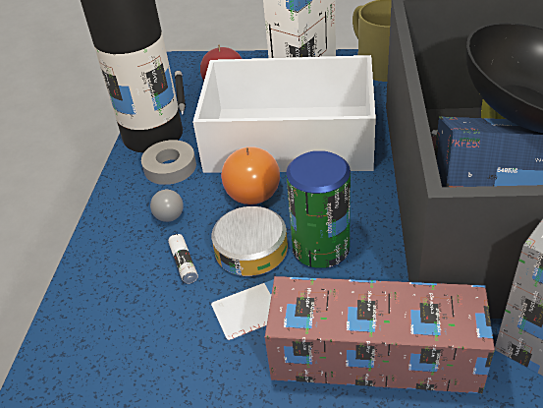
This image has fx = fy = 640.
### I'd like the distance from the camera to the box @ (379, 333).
The camera is 56.3 centimeters from the box @ (379, 333).

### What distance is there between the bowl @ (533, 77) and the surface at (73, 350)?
They're about 59.2 centimeters apart.

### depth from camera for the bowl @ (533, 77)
Approximately 73.5 centimeters.

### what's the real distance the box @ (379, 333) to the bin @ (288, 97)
Looks like 46.6 centimeters.

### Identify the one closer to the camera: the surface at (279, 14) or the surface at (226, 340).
The nearer one is the surface at (226, 340).

